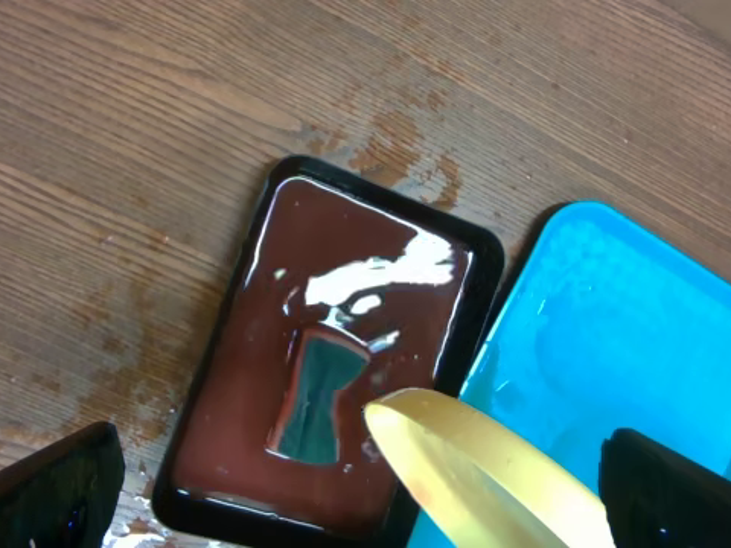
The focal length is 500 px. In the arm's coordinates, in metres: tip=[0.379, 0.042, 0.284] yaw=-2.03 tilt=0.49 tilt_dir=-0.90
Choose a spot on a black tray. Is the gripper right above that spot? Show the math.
Black tray: pixel (232, 411)
Where the gripper would land: (276, 314)
Gap right in the image ≈ -0.032 m
Gap up in the image ≈ -0.073 m
Image right, in the arm's axes = (cos(yaw), sin(yaw)) = (cos(-2.03), sin(-2.03)) = (-0.443, -0.896)
Image up, in the arm's axes = (-sin(yaw), cos(yaw)) = (0.896, -0.443)
Move = gap right · image right + gap up · image up = -0.032 · (-0.443, -0.896) + (-0.073) · (0.896, -0.443) = (-0.051, 0.061) m
Target = tip + move = (0.379, 0.042) + (-0.051, 0.061) = (0.328, 0.103) m
Length of the move = √((-0.051)² + 0.061²) = 0.080 m
Lined up (within 0.02 m)? 0.080 ≥ 0.02, so no
